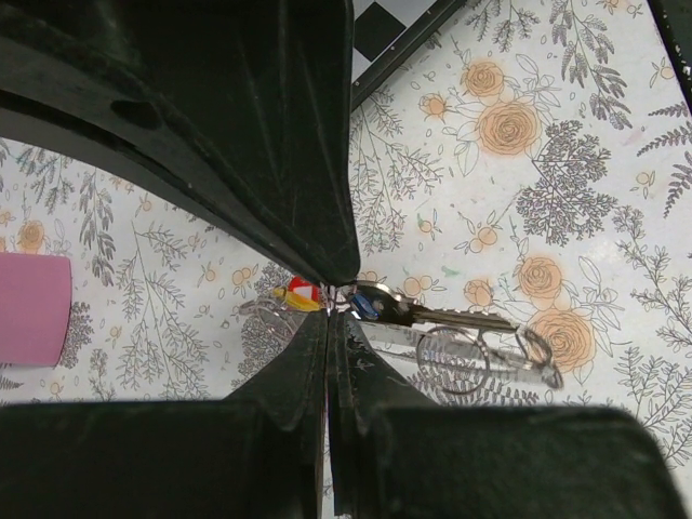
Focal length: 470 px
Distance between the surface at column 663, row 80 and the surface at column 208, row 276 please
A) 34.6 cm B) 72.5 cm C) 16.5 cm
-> A) 34.6 cm
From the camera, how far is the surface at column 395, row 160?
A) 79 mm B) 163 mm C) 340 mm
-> C) 340 mm
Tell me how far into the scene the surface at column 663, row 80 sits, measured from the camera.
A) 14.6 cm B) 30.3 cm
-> B) 30.3 cm
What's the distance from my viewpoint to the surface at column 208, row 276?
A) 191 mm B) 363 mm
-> B) 363 mm
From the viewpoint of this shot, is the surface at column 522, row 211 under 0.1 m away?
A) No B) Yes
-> A) No
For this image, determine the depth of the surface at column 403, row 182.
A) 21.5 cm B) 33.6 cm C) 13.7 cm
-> B) 33.6 cm
